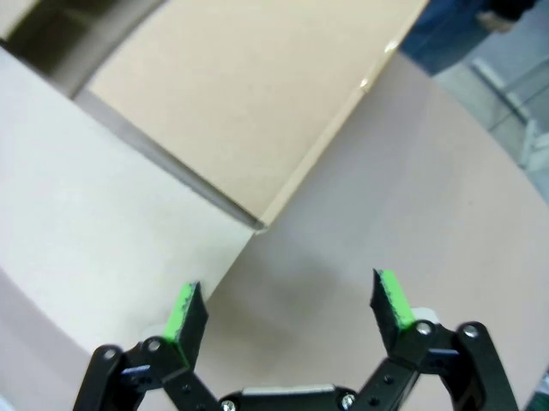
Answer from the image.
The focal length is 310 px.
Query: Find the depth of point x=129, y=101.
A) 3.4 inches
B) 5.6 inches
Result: B
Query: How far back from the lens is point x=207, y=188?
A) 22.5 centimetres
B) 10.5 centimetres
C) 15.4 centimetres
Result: C
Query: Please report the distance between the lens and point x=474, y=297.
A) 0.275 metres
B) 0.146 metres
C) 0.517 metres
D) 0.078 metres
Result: A
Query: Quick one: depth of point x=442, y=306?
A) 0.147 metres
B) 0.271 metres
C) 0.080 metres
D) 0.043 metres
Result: B
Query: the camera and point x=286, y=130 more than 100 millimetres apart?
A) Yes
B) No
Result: A
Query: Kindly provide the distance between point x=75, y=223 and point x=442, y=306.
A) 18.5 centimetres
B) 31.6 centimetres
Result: B
